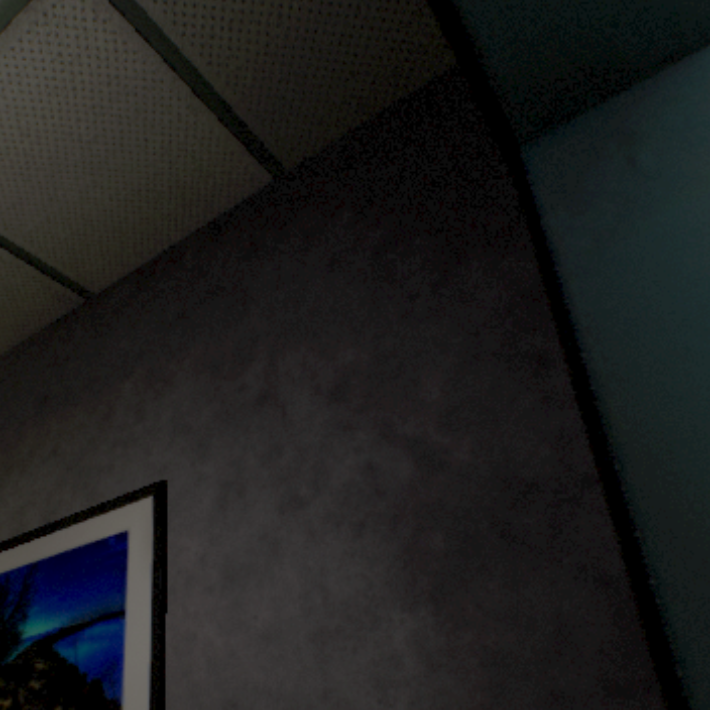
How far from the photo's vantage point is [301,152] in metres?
2.31

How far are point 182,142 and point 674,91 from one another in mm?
1753

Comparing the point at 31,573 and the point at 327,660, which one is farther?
the point at 31,573

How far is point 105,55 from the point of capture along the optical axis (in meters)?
1.93

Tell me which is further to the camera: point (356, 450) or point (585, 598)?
point (356, 450)

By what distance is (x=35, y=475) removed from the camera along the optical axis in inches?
95.0

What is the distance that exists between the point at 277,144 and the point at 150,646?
5.44ft

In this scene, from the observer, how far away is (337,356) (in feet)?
6.16

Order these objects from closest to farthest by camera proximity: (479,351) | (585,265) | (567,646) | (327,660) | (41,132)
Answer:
(585,265) → (567,646) → (327,660) → (479,351) → (41,132)

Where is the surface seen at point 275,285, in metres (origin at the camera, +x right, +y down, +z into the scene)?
(-0.27, -0.21, 2.15)

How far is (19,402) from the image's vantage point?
2.70 m

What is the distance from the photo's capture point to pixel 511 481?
4.80 ft

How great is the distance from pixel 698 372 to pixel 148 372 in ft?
6.57

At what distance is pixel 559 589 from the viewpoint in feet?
4.28

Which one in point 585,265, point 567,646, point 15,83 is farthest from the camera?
point 15,83

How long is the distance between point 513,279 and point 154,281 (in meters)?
1.43

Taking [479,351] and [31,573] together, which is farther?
[31,573]

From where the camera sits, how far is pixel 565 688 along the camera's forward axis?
121 centimetres

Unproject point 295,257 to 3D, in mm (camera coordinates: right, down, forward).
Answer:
(-205, -298, 2153)

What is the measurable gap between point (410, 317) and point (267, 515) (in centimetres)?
67

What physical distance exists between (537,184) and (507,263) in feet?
3.17

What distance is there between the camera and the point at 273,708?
147 centimetres

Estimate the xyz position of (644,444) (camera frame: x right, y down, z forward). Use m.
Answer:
(0.25, 0.08, 0.60)
